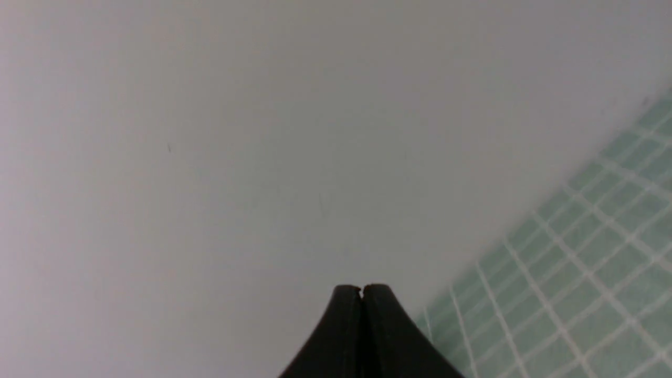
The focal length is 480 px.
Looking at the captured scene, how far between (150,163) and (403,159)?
29.1 centimetres

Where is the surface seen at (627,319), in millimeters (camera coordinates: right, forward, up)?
(220, 374, -96)

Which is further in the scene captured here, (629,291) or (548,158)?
(548,158)

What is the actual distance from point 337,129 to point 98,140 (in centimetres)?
27.3

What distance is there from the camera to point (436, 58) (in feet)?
1.62

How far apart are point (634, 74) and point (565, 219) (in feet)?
0.55

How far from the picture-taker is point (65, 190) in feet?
1.87

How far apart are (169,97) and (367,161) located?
22.8 centimetres

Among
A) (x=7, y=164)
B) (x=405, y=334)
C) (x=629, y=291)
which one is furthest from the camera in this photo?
(x=7, y=164)

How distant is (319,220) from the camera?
0.57 meters

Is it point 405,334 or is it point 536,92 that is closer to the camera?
point 405,334

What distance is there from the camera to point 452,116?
1.686ft

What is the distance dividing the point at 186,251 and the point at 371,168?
254 mm

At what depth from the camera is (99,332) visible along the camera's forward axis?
2.121 ft

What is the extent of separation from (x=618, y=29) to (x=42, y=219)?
26.96 inches

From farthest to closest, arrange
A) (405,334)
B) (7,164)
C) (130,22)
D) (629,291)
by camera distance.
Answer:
(7,164) > (130,22) > (629,291) > (405,334)

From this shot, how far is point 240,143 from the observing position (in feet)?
1.76

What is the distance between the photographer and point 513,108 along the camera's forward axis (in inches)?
20.10

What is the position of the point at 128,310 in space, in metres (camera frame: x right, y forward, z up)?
(-0.287, 0.631, -0.149)

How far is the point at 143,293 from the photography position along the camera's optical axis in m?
0.62

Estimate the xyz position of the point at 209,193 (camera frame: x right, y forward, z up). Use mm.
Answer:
(-161, 561, 5)

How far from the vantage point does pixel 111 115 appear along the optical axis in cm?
53.3
